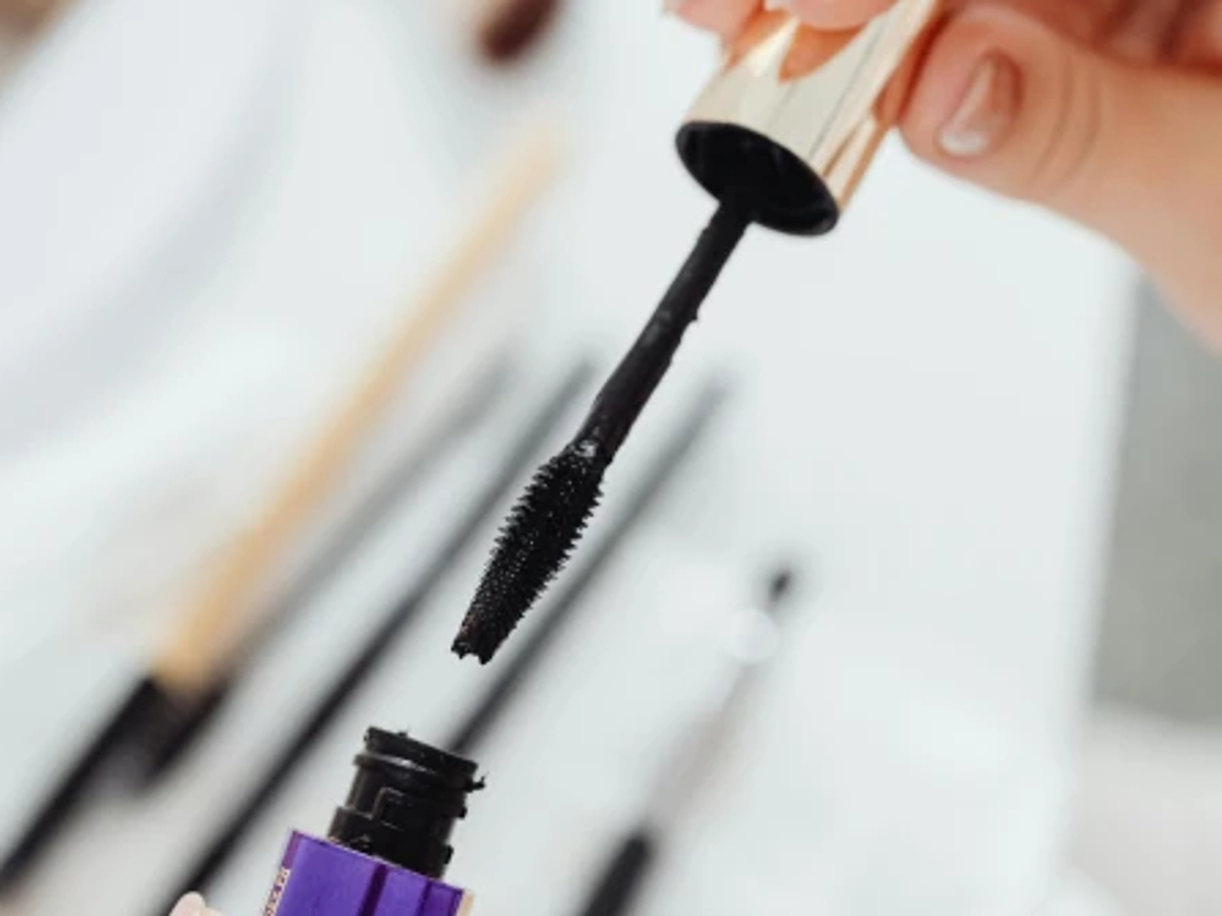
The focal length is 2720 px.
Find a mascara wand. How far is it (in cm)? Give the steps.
Location: (591, 449)
Opposite edges: (466, 657), (744, 198)
Size in the image = sqrt((744 - 466)**2 + (657 - 198)**2) = 537 px
Real size ~ 5.8 cm
Depth = focal length * real size / size in the image = 2720 * 5.8 / 537 = 29.4 cm
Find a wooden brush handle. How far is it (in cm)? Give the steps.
Location: (356, 416)
Opposite edges: (170, 684), (553, 132)
Size in the image = sqrt((553 - 170)**2 + (684 - 132)**2) = 672 px
Real size ~ 11.3 cm
Depth = focal length * real size / size in the image = 2720 * 11.3 / 672 = 45.7 cm
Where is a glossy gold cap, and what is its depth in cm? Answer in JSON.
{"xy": [805, 110], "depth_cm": 30.7}
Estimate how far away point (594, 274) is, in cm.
47.8
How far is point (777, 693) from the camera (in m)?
0.44
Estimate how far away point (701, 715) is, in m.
0.43
